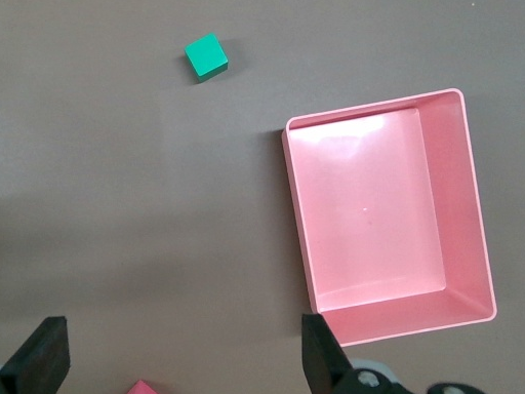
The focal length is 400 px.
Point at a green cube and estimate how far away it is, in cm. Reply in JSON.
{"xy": [207, 58], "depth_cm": 57.8}
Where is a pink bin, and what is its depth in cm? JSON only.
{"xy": [384, 174], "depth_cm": 62.4}
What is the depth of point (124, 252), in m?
0.642
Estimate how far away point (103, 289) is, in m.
0.646
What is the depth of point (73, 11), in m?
0.623
